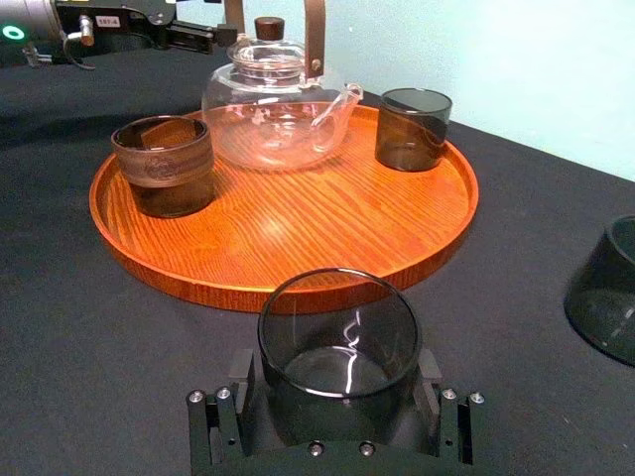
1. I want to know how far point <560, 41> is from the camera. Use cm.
39.5
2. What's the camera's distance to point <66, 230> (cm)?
29.9
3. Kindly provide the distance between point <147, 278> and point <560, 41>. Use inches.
17.6
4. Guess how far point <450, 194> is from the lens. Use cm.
34.3
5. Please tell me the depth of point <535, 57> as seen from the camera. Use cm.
41.7
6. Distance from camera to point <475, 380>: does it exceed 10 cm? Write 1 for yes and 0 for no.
1
